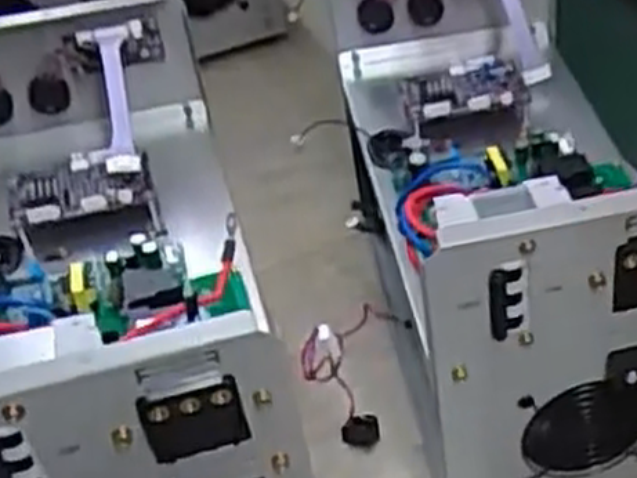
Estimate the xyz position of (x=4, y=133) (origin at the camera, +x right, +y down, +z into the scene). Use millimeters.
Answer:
(-226, -76, 833)

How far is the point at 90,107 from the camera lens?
82.6cm

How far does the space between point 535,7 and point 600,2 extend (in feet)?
1.723

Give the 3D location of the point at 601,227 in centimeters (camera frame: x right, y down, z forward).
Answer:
(14.9, -0.7, 54.7)

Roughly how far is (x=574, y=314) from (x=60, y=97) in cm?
42.7

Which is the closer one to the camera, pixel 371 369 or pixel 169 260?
pixel 169 260

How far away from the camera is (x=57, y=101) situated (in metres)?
0.820

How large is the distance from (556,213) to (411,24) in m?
0.345

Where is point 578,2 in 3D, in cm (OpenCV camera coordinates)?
(32.8, -30.1, 132.4)

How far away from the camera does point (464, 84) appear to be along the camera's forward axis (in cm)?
79.5

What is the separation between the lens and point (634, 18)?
1333 mm

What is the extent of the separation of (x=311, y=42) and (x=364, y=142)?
45.4 cm

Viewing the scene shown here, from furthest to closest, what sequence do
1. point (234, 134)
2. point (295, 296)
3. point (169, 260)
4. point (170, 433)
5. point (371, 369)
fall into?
point (234, 134) → point (295, 296) → point (371, 369) → point (169, 260) → point (170, 433)

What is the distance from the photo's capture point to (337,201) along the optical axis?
0.986 metres

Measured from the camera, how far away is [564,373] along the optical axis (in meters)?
0.614

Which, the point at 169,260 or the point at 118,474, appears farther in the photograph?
the point at 169,260

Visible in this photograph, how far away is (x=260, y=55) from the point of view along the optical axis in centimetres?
122.0

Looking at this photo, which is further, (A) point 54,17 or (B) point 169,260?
(A) point 54,17

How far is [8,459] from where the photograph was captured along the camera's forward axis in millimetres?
526

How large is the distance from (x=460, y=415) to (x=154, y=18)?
36.0 cm

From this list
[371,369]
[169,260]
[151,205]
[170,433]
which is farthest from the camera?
[371,369]

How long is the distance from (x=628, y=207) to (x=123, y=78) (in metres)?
0.410

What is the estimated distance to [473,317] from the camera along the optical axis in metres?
0.575
